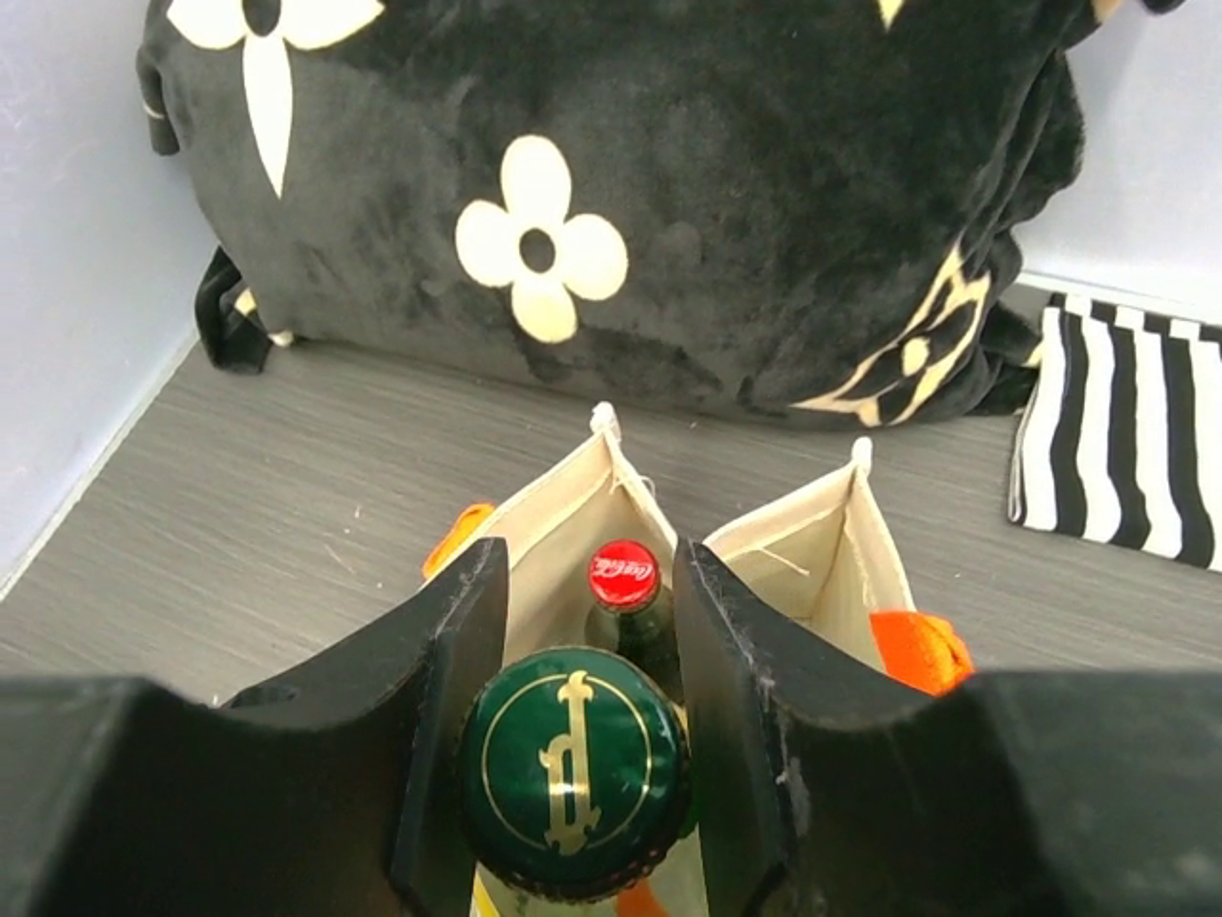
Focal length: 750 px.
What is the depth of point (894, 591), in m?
0.263
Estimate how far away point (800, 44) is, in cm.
34.7
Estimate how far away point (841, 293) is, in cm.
41.5
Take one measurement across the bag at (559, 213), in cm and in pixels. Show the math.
Real span ≈ 55.7 cm
Opposite edges: (207, 213), (1033, 213)
Span in pixels = 1033 − 207 = 826 px
